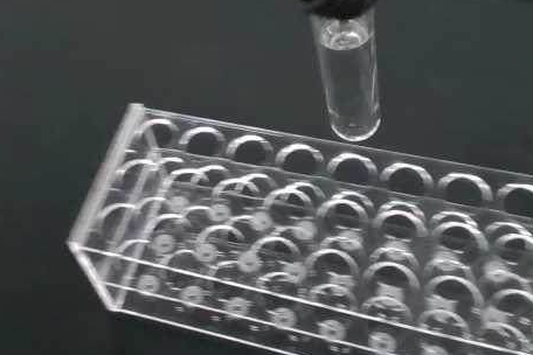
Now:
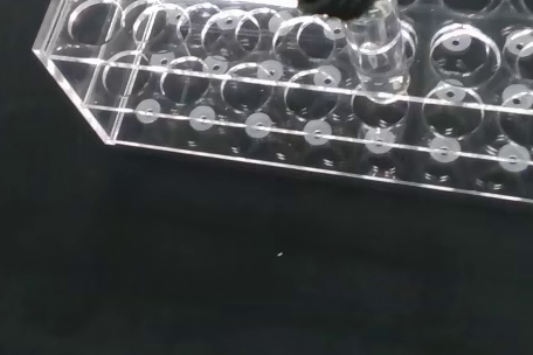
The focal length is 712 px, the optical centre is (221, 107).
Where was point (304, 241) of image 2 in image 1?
out of view
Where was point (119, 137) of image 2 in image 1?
[122, 306]
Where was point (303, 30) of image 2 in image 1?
[278, 233]
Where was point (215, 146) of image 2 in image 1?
[199, 321]
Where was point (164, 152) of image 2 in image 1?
[156, 323]
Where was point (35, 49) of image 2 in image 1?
[68, 241]
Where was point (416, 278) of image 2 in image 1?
out of view
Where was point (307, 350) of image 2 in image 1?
out of view
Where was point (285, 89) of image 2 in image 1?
[260, 280]
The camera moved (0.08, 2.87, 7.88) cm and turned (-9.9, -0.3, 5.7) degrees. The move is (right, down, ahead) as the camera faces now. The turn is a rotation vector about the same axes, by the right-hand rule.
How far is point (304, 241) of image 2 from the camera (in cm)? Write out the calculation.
Same point in image 1: out of view, so can't triangulate
Estimated depth ≈ 26.4 cm
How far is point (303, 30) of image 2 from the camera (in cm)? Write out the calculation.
Same point in image 1: (278, 233)
Lens distortion: small
Corrected for the turn = (278, 233) rotated by (9.9, 0.3, -5.7) degrees = (287, 103)
Parallax in y = 103 - 30 = 73 px
Pixels from centre = 103 - 107 = -4 px
Depth = (focal length · move down - pixels from centre · move ahead) / parallax = (712 · 2.87 - (-4) · 7.88) / 73 = (2043.44 - (-31.52)) / 73 = 2074.96 / 73 = 28.4 cm
